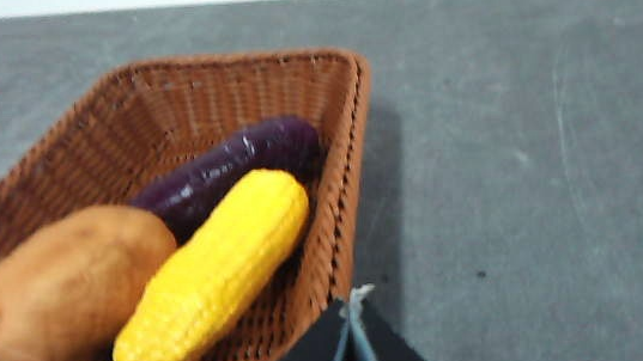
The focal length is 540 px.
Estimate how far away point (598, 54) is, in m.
0.498
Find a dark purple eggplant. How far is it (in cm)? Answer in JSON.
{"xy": [183, 197], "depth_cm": 30.3}
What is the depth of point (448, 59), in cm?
51.8
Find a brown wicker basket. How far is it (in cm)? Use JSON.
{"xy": [151, 114], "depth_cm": 41.1}
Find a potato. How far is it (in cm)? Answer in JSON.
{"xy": [55, 301], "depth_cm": 22.2}
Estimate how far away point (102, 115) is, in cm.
37.1
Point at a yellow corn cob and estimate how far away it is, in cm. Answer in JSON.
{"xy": [196, 297], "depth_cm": 23.3}
